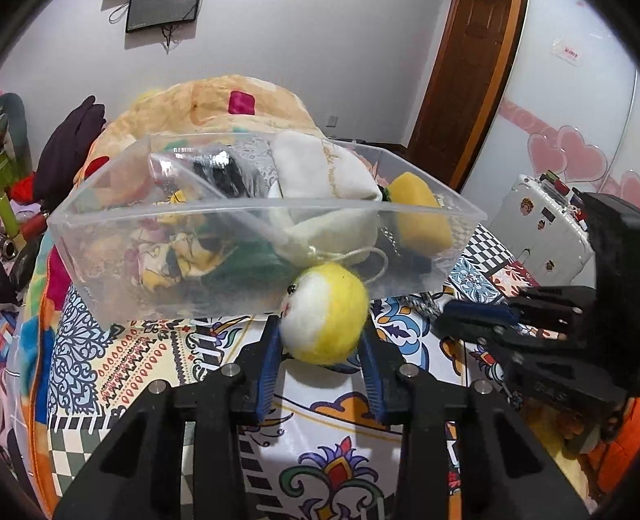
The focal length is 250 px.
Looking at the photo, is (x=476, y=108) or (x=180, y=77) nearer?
(x=180, y=77)

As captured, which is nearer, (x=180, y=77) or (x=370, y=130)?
(x=180, y=77)

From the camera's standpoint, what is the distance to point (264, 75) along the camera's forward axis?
4.094 feet

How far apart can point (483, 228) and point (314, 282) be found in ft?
1.229

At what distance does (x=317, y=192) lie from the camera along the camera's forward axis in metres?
0.161

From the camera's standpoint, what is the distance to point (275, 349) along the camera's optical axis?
0.099 metres

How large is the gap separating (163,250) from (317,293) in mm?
73

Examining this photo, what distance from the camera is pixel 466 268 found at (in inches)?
9.80

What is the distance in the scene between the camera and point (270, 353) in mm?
92

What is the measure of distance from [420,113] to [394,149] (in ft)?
1.509

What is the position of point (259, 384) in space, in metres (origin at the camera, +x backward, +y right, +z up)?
(-0.075, -0.020, -0.041)

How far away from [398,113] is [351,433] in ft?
7.977

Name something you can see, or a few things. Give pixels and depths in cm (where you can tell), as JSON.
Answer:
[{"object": "clear plastic bin", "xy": [263, 206]}, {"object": "wooden door", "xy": [463, 77], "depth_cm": 136.7}, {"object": "white suitcase", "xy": [541, 236]}, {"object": "white drawstring pouch", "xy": [320, 179], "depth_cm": 16.4}, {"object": "yellow-and-white felt ball", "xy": [328, 306], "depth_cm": 10.1}]

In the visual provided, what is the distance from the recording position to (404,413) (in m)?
0.064

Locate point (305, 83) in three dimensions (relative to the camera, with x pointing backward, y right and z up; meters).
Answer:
(-1.408, -0.103, 1.199)

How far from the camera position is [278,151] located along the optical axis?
174 millimetres

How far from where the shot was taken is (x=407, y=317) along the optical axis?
0.176 metres

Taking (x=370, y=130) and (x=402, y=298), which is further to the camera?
(x=370, y=130)
